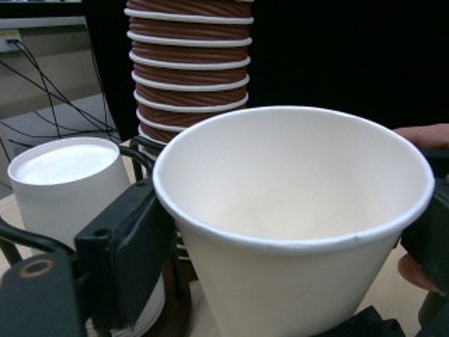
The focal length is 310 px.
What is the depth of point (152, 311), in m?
0.219
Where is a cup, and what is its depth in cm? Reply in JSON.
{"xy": [291, 174], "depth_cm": 13.6}
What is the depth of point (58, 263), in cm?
6.2
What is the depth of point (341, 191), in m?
0.124
